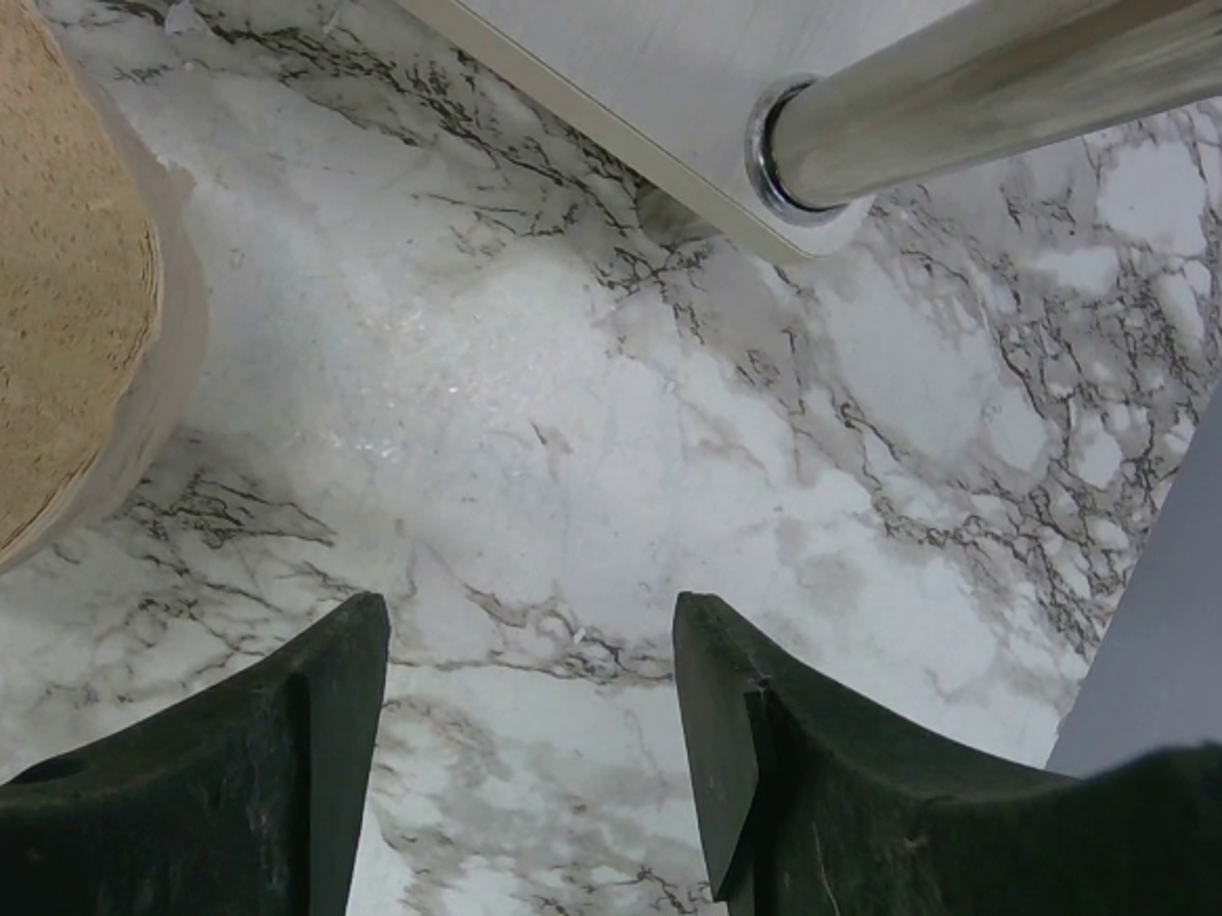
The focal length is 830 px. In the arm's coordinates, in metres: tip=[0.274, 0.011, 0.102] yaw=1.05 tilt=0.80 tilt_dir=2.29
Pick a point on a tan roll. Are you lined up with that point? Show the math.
Tan roll: at (49, 288)
Spot straight below the gripper: (438, 531)
Error right in the picture: about -0.068 m
Error up in the picture: about 0.052 m
Picture right, in the arm's axes = (cos(yaw), sin(yaw)) = (cos(1.05), sin(1.05)) = (0.498, 0.867)
Picture up, in the arm's axes = (-sin(yaw), cos(yaw)) = (-0.867, 0.498)
Move = error right * picture right + error up * picture up = -0.068 * (0.498, 0.867) + 0.052 * (-0.867, 0.498) = (-0.079, -0.033) m
Target = tip + move = (0.274, 0.011) + (-0.079, -0.033) = (0.195, -0.022) m
Length of the move = sqrt((-0.079)^2 + (-0.033)^2) = 0.086 m
Lined up (within 0.02 m)? 0.086 >= 0.02, so no
